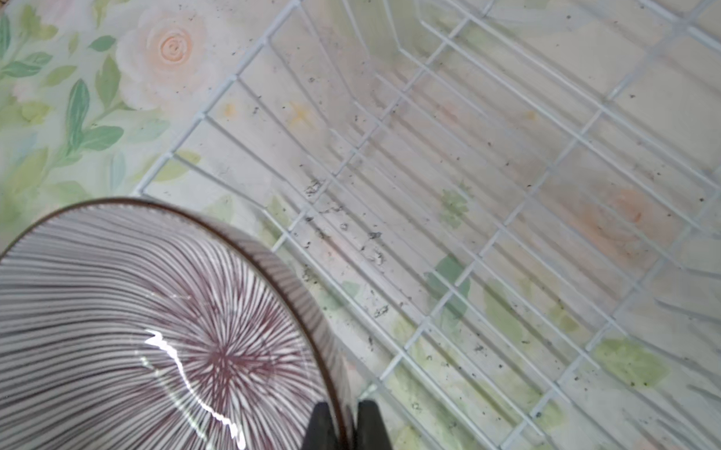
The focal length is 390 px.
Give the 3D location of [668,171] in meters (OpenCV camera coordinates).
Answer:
(0.210, -0.036, 0.274)

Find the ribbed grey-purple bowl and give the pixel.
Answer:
(143, 368)

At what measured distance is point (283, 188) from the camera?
0.309 metres

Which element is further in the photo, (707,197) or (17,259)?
(707,197)

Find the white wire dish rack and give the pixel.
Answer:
(522, 169)

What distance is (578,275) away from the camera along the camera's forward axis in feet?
0.901

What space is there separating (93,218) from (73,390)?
0.197 ft

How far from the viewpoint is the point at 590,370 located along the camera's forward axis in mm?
268

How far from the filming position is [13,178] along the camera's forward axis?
345 mm

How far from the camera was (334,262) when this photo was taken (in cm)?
29.8

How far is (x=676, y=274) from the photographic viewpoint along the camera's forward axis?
26.7 cm

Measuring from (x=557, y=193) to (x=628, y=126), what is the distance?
0.066 m

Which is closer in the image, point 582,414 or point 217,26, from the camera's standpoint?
point 582,414

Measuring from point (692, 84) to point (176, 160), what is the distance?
0.395m

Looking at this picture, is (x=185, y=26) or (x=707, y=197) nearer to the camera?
(x=707, y=197)

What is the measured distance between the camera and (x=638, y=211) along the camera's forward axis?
0.274 m

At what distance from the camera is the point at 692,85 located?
0.278 metres

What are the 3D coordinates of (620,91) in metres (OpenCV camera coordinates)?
(0.187, -0.091, 0.283)

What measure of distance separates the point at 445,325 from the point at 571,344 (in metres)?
0.082
